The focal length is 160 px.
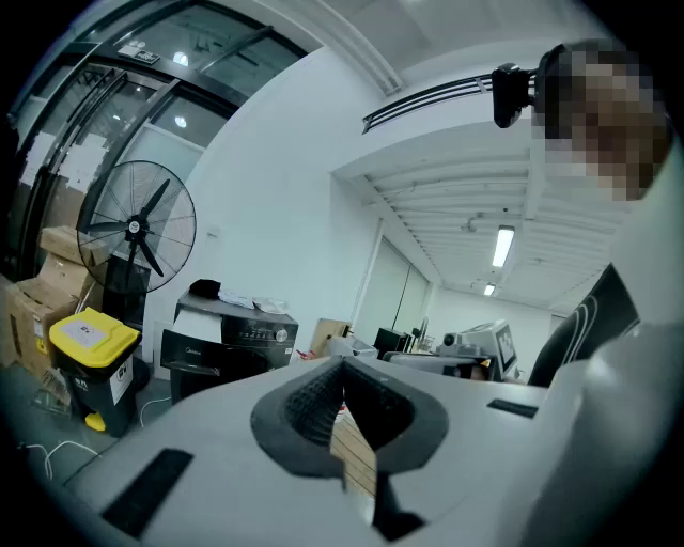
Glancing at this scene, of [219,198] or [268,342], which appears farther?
[219,198]

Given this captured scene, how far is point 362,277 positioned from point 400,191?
1372 millimetres

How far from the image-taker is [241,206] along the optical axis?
1216 millimetres

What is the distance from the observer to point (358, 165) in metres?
1.583

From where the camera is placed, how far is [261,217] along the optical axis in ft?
4.423

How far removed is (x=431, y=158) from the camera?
1.417 meters

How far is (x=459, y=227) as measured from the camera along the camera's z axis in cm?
230.0

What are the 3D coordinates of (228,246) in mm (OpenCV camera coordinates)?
(-966, -242, 1192)

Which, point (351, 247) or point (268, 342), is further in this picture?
point (351, 247)

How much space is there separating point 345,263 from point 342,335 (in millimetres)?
993

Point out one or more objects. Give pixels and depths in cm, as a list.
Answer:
- washing machine [230, 341]: 60.4 cm

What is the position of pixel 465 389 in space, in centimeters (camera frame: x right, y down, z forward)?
(5.9, 5.5, 5.6)

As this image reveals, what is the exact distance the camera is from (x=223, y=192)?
3.607ft

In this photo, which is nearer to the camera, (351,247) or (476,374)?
(476,374)

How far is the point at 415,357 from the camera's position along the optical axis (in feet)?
0.499

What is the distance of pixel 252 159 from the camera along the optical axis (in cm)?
119.2

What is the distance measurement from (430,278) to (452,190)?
349.6 centimetres

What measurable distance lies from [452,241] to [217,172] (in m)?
3.684
